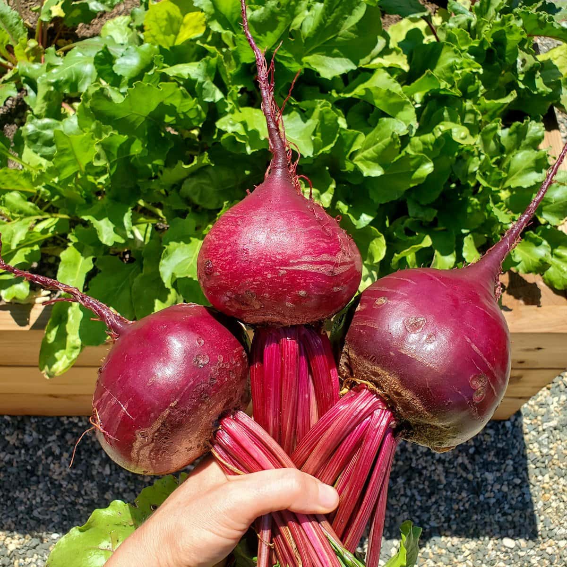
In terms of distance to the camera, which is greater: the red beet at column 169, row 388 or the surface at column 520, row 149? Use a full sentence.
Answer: Of the red beet at column 169, row 388 and the surface at column 520, row 149, the camera is farther from the surface at column 520, row 149.
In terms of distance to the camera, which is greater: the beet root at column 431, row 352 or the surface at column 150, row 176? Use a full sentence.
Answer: Of the beet root at column 431, row 352 and the surface at column 150, row 176, the camera is farther from the surface at column 150, row 176.
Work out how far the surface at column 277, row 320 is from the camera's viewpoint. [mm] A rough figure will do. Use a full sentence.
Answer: The distance between the lens and the surface at column 277, row 320 is 436 mm.
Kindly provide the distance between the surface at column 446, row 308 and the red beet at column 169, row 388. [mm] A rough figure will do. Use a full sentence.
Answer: The direct distance between the surface at column 446, row 308 and the red beet at column 169, row 388 works out to 150 mm.
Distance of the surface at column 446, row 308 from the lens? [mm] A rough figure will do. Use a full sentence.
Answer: The camera is separated from the surface at column 446, row 308 by 432 mm.
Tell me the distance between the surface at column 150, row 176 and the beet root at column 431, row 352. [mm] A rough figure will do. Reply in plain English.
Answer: Straight-line distance, the surface at column 150, row 176 to the beet root at column 431, row 352: 233 mm.
